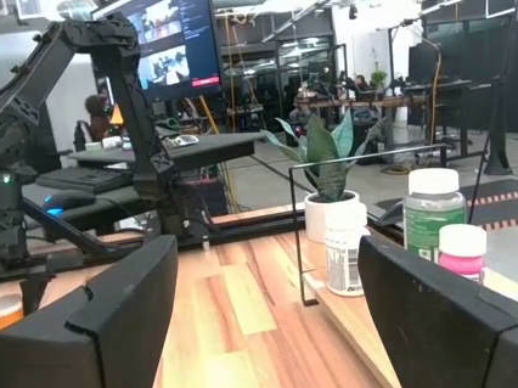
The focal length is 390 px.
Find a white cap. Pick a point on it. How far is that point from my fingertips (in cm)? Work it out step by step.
Where the fingertips would meet: at (274, 248), depth ≈ 10.9 cm
White cap: at (461, 236), depth ≈ 35.5 cm
Ahead = object depth - fingertip depth = 35.5 - 10.9 = 24.6 cm
Right of the fingertips ≈ 19.5 cm
Down from the fingertips ≈ 3.2 cm
Distance = √(ahead² + right² + down²) = √(24.6² + 19.5² + 3.2²) = 31.6 cm
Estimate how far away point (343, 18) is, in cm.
494.8
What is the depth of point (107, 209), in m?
0.933
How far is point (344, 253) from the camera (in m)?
0.409
